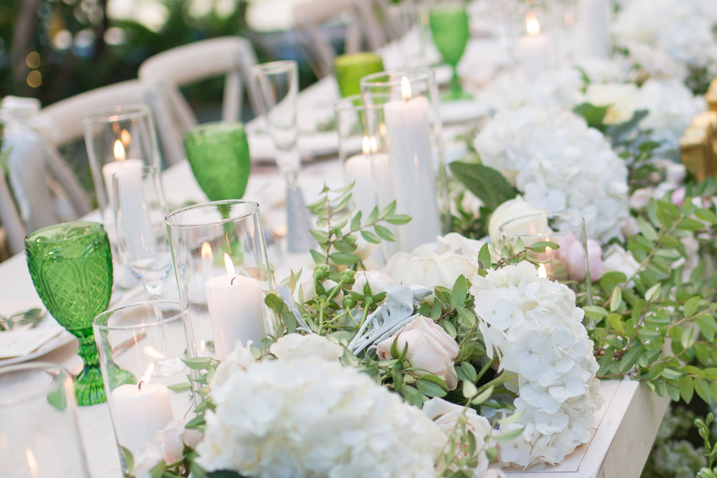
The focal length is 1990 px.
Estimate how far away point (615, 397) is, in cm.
192.0
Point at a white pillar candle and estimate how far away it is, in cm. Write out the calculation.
Pixel: (412, 170)
Endpoints: (405, 101), (421, 245)
Size in pixels = sqrt((421 - 405)^2 + (245 - 101)^2) = 145 px
Physical size: about 16.0 cm
Depth = focal length * physical size / size in pixels = 1990 * 16.0 / 145 = 219.6 cm
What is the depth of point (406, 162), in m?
2.197
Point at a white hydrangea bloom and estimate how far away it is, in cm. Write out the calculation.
Pixel: (324, 434)
Endpoints: (212, 403), (435, 466)
Size in pixels = sqrt((435 - 212)^2 + (466 - 403)^2) = 232 px
Physical size: about 17.7 cm
Depth = focal length * physical size / size in pixels = 1990 * 17.7 / 232 = 151.8 cm
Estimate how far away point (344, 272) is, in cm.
187.7
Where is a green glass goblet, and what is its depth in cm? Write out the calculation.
Pixel: (74, 289)
Endpoints: (63, 222), (95, 403)
Size in pixels = sqrt((95 - 63)^2 + (403 - 222)^2) = 184 px
Physical size: about 18.5 cm
Depth = focal length * physical size / size in pixels = 1990 * 18.5 / 184 = 200.1 cm
